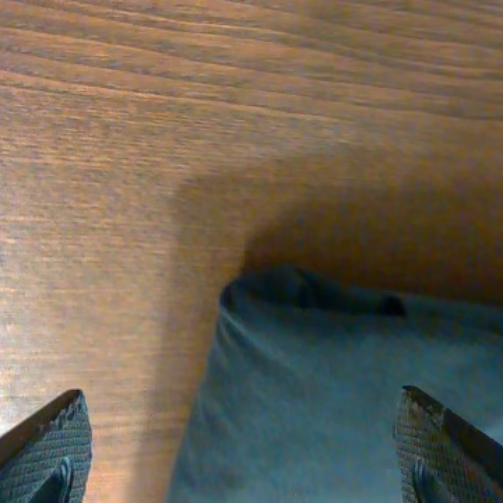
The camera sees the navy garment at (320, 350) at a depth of 16 centimeters.
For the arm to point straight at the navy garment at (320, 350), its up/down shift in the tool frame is 3 centimeters down.
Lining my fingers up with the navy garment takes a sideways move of 3 centimeters to the right.
